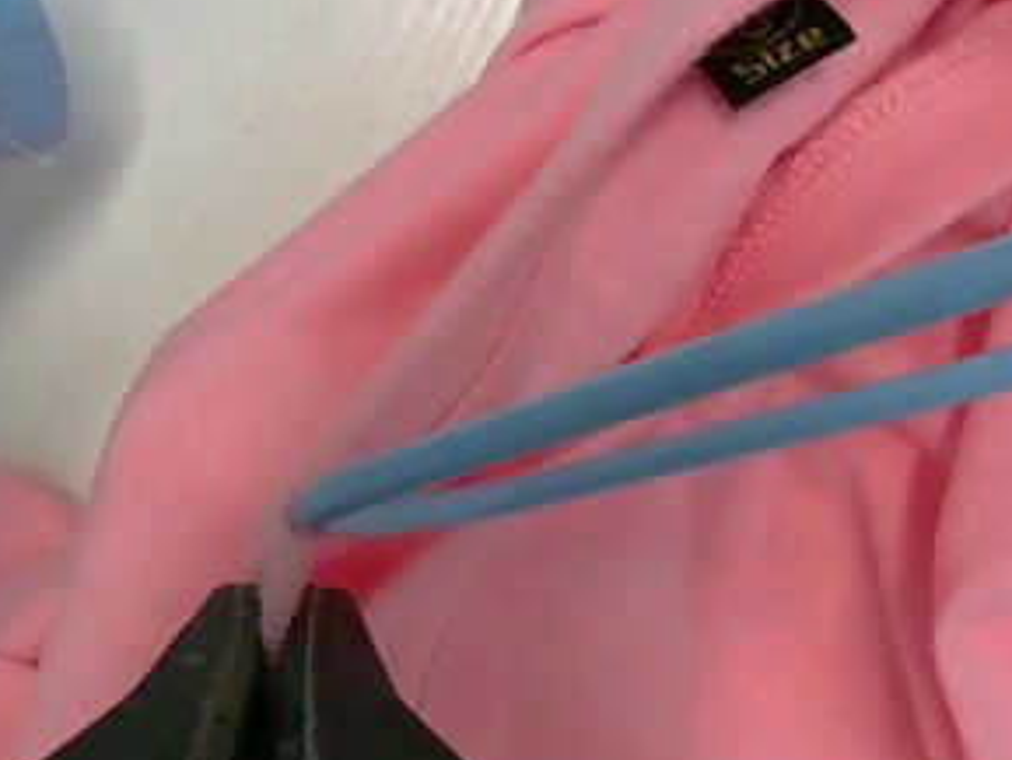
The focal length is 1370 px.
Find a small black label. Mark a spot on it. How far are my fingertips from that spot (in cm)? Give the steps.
Where the fingertips would meet: at (274, 618), depth ≈ 14.9 cm
Small black label: at (789, 36), depth ≈ 16.7 cm
Ahead = object depth − fingertip depth = 16.7 − 14.9 = 1.8 cm
Right of the fingertips ≈ 6.2 cm
Down from the fingertips ≈ -6.9 cm
Total distance = √(ahead² + right² + down²) = √(1.8² + 6.2² + (-6.9)²) = 9.4 cm
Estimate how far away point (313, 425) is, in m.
0.18
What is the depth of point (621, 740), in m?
0.20
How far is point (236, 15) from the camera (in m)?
0.21
